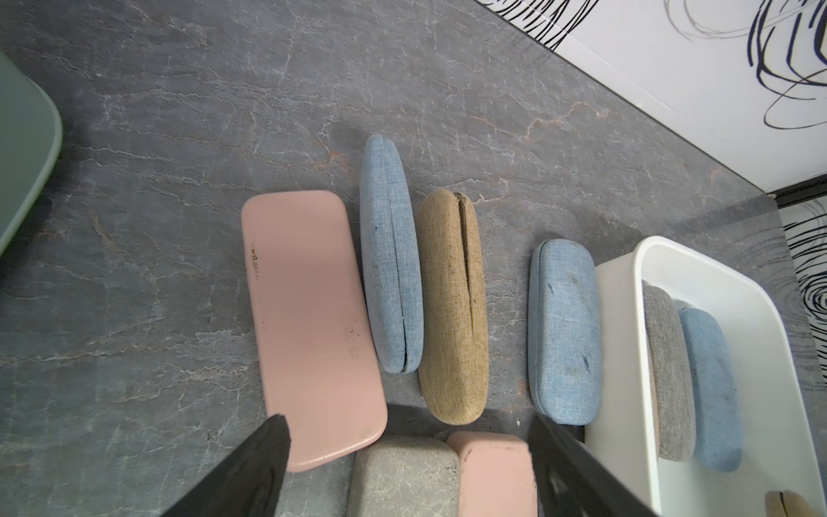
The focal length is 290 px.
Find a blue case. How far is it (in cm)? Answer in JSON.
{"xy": [564, 302], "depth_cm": 26.7}
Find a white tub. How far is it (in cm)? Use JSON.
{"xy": [682, 489], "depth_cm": 30.4}
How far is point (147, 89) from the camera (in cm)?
21.0
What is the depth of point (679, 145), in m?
0.494
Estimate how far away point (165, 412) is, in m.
0.171
